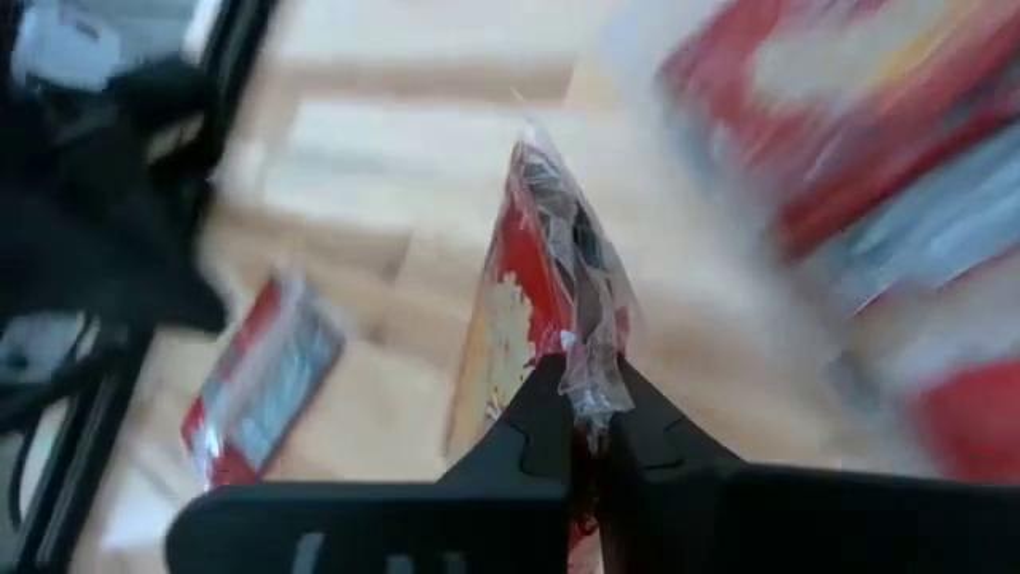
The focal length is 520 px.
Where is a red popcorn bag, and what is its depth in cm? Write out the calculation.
Pixel: (284, 345)
Edge pixels: (204, 479), (315, 296)
Apparent size = √((315 - 204)² + (479 - 296)²) = 214 px
Physical size ≈ 19.3 cm
Depth = focal length · physical size / apparent size = 520 · 19.3 / 214 = 46.9 cm
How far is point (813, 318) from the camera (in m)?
0.23
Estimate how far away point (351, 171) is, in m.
0.45
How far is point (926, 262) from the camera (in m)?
0.17
